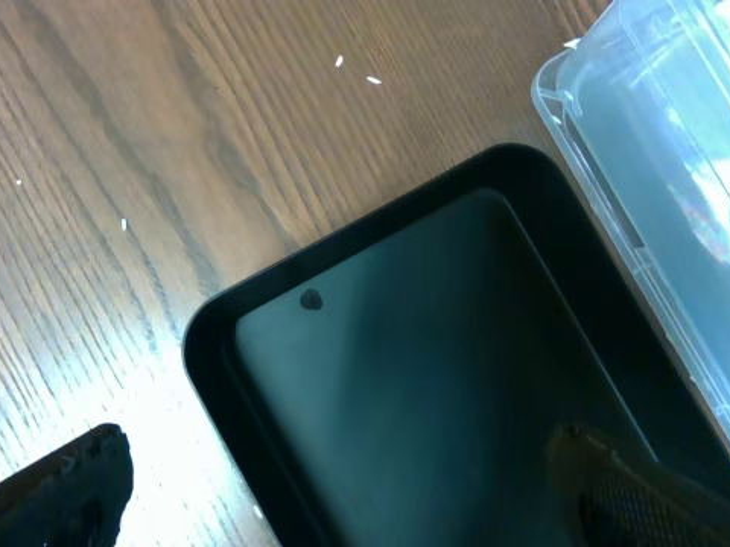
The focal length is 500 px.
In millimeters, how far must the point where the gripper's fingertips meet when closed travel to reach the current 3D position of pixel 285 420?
158

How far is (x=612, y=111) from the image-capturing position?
27.9 cm

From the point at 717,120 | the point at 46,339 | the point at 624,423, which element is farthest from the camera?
the point at 717,120

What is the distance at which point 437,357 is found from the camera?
256 mm

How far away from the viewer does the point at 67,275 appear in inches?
9.48

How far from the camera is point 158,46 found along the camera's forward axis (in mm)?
258

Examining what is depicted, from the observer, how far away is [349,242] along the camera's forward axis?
0.235 metres

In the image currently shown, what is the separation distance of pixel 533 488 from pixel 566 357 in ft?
0.227

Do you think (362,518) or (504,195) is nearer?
(362,518)

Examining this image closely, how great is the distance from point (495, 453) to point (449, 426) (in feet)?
0.090

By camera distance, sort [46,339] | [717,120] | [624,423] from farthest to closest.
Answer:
[717,120] → [624,423] → [46,339]

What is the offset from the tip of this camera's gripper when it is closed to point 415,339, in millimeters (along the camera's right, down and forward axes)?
(32, 0, 161)

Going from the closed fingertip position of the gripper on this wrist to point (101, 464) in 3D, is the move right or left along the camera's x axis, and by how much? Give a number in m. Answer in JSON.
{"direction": "left", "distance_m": 0.041}

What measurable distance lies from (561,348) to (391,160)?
13.4cm

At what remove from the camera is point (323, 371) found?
249 millimetres

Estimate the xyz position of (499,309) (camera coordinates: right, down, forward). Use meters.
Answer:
(0.070, 0.019, 0.262)

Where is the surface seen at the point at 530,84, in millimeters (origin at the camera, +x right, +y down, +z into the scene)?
(92, -106, 281)

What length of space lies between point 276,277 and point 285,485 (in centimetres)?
10.3

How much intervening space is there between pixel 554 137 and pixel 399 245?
10.7cm

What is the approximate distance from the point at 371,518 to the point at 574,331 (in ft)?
0.466

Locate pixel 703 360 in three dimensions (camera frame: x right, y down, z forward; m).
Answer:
(0.180, 0.047, 0.272)

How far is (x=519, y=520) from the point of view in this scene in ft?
0.832

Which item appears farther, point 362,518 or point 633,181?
point 633,181

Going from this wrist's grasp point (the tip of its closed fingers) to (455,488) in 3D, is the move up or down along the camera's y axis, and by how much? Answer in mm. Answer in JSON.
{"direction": "down", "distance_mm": 75}

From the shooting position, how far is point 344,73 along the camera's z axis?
0.268 metres

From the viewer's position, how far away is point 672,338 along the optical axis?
271 mm

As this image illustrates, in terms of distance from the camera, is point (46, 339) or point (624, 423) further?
point (624, 423)
